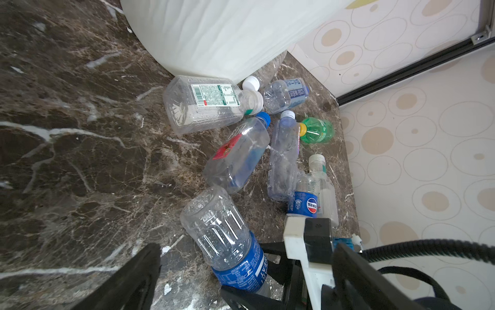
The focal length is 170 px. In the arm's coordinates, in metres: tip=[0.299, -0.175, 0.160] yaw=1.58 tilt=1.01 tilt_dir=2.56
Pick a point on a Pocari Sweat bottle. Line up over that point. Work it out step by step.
Pocari Sweat bottle: at (212, 221)
Spot straight below the gripper: (156, 235)
Gap right in the picture: about 0.040 m
Gap up in the picture: about 0.015 m
Picture right, in the arm's axes = (cos(yaw), sin(yaw)) = (cos(1.58), sin(1.58)) = (-0.009, 1.000)
Picture up, in the arm's axes = (-sin(yaw), cos(yaw)) = (-1.000, -0.009)
Move = gap right * picture right + gap up * picture up = 0.040 * (-0.009, 1.000) + 0.015 * (-1.000, -0.009) = (-0.015, 0.040) m
New position = tip + move = (0.299, -0.175) + (-0.015, 0.040) = (0.284, -0.135) m
Length of the move = sqrt((-0.015)^2 + 0.040^2) = 0.043 m
Lined up to begin with (within 0.02 m)? 0.043 >= 0.02, so no
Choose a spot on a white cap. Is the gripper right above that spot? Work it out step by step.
White cap: at (251, 82)
Spot straight below the gripper: (156, 235)
Gap right in the picture: about 0.124 m
Gap up in the picture: about 0.247 m
Picture right, in the arm's axes = (cos(yaw), sin(yaw)) = (cos(1.58), sin(1.58)) = (-0.009, 1.000)
Picture up, in the arm's axes = (-sin(yaw), cos(yaw)) = (-1.000, -0.009)
Move = gap right * picture right + gap up * picture up = 0.124 * (-0.009, 1.000) + 0.247 * (-1.000, -0.009) = (-0.248, 0.122) m
New position = tip + move = (0.299, -0.175) + (-0.248, 0.122) = (0.051, -0.053) m
Length of the move = sqrt((-0.248)^2 + 0.122^2) = 0.276 m
Lined up (within 0.02 m)? 0.276 >= 0.02, so no
